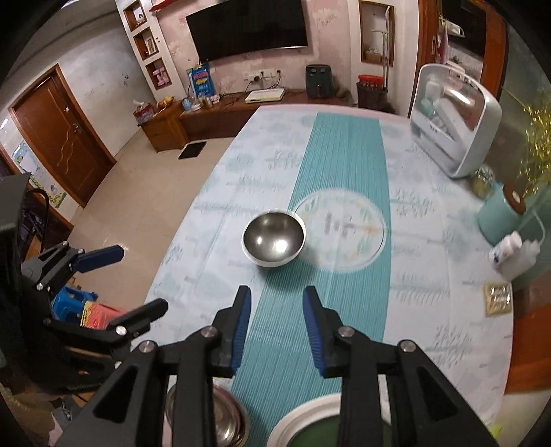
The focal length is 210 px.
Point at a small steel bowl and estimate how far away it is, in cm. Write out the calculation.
Location: (274, 238)
Edges: (241, 238), (305, 238)
Size in the image = 305 - 241 = 64 px
Actual size ~ 11.4 cm
Distance from the camera = focal length * actual size / size in the image = 210 * 11.4 / 64 = 37.4 cm
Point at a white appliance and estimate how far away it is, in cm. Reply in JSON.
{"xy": [264, 95], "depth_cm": 160.1}
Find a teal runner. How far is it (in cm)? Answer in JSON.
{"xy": [343, 160], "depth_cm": 52.3}
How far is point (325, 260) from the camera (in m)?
0.39
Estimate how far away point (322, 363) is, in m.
0.07
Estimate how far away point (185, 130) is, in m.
2.00
